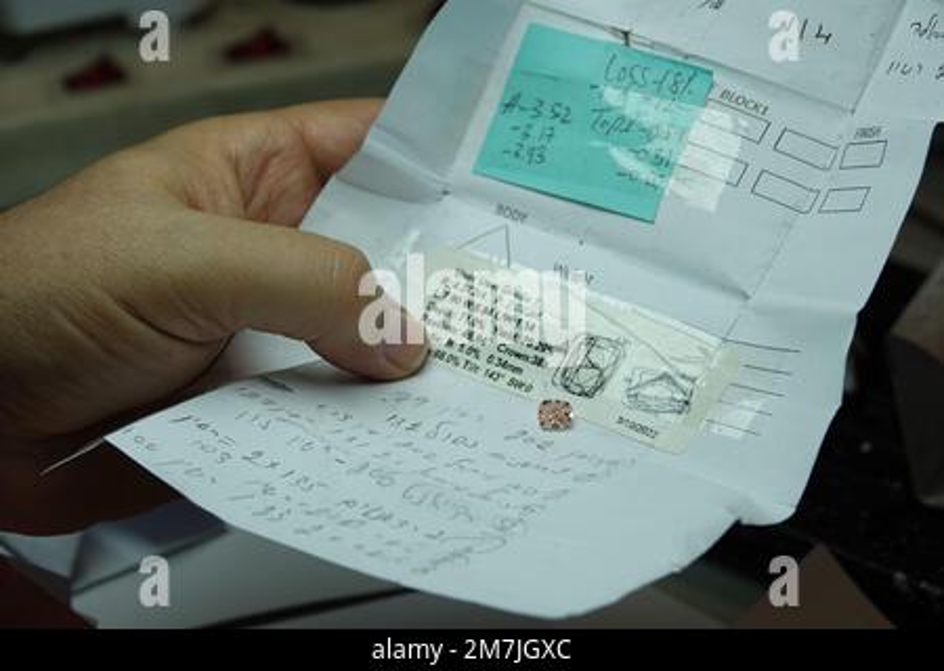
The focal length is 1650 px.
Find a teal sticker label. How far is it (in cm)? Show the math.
Position in the image: (592, 122)
Edges: (491, 122), (697, 118)
Size in the image = √((697 - 491)² + (122 - 118)²) = 206 px
True size ≈ 5.0 cm
Depth = focal length · true size / size in the image = 1650 · 5.0 / 206 = 40.0 cm
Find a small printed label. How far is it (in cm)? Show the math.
Position in the image: (573, 349)
Edges: (428, 294), (716, 399)
Size in the image = √((716 - 428)² + (399 - 294)²) = 307 px
True size ≈ 7.1 cm
Depth = focal length · true size / size in the image = 1650 · 7.1 / 307 = 38.2 cm
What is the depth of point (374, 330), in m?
0.38
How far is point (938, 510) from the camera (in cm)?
43.0
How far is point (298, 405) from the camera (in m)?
0.38
